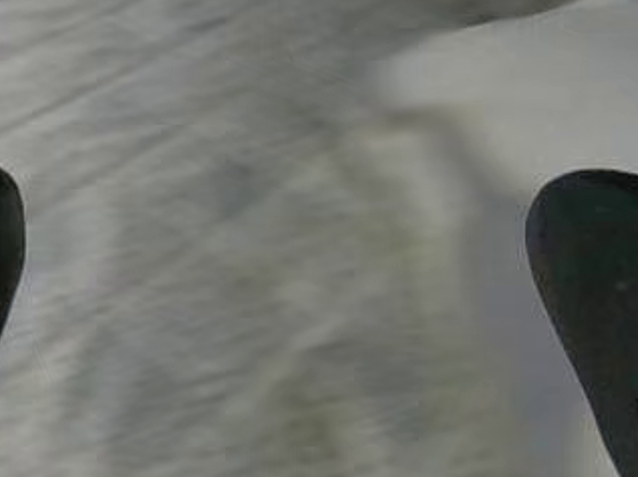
Q1. Guess how far pixel <316, 234> is from the lens.
A1. Looking through the camera, pixel <316, 234> is about 22.8 in away.

Q2. Guess how far pixel <83, 87> is from the lens.
A2. Looking through the camera, pixel <83, 87> is about 26.5 in away.

Q3. Guess how far pixel <345, 413> is from the lens.
A3. Looking through the camera, pixel <345, 413> is about 18.8 in away.

Q4. Guess how far pixel <548, 111> is from the lens.
A4. Looking through the camera, pixel <548, 111> is about 18.2 in away.

